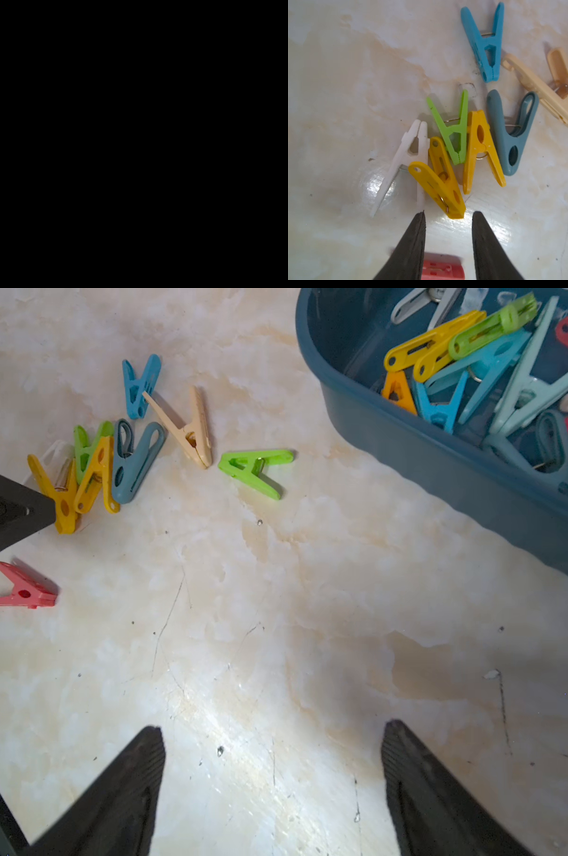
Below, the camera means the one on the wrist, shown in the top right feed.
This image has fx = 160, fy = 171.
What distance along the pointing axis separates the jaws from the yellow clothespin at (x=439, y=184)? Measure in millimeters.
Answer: 10 mm
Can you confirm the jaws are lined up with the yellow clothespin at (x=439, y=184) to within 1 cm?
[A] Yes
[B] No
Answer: B
